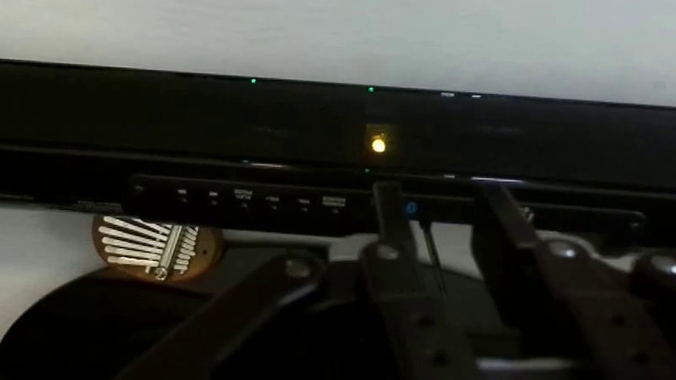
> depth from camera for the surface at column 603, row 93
336 millimeters
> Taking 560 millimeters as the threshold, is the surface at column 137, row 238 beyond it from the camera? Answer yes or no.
no
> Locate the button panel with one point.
column 257, row 199
